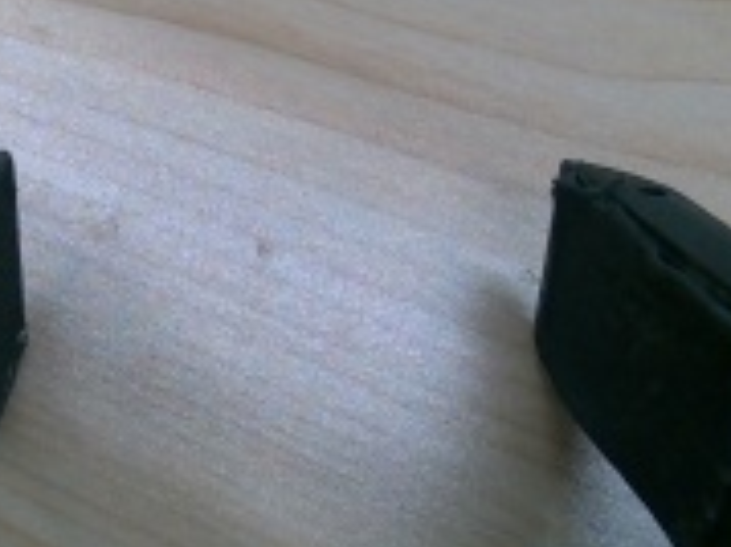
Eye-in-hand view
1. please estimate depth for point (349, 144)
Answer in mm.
119 mm
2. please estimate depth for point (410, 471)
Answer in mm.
103 mm
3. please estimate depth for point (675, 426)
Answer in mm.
78 mm
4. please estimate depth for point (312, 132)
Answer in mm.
119 mm
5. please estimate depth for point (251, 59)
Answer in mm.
122 mm
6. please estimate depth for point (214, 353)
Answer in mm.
104 mm
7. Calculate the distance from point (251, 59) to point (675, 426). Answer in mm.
73 mm
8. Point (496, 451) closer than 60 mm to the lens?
no
